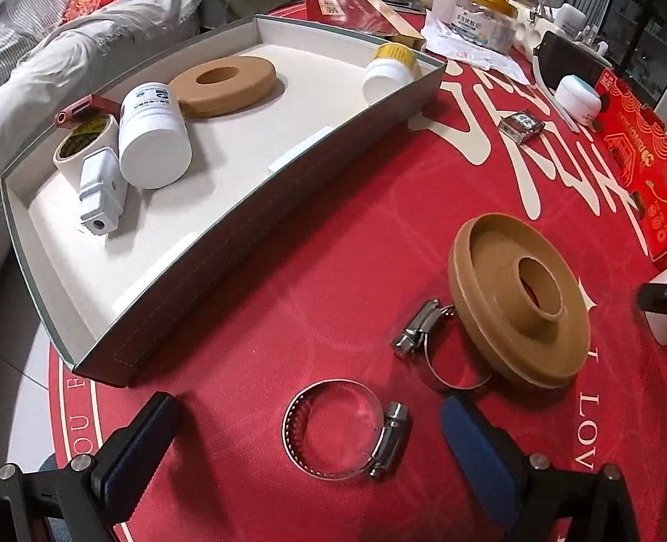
Operator: Length of the straight line joining the spot at pixel (196, 134) and the grey tray @ (265, 214)?
Robot: About 10.1 cm apart.
Operator: The tan plastic disc @ (519, 306) vs the spot at pixel (196, 134): is the first one nearer the camera?
Robot: Yes.
Operator: Is it more than 7.7 cm from the camera to the white plug @ (98, 196)?
Robot: Yes.
